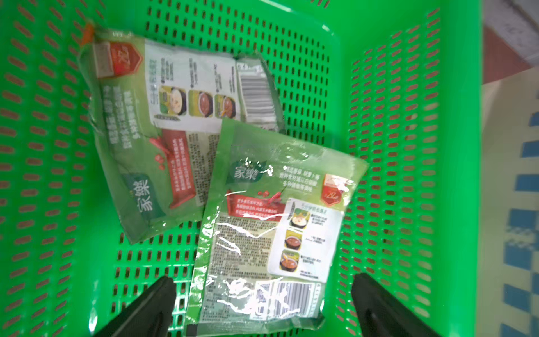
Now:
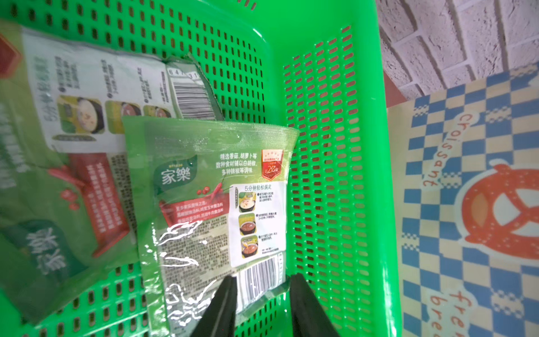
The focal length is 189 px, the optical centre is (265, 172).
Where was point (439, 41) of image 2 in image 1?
out of view
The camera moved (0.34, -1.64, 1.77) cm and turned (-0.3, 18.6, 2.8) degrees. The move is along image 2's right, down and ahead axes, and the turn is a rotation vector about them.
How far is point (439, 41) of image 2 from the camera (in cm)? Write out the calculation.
Same point in image 1: out of view, so can't triangulate
Depth by eye ≈ 34.8 cm
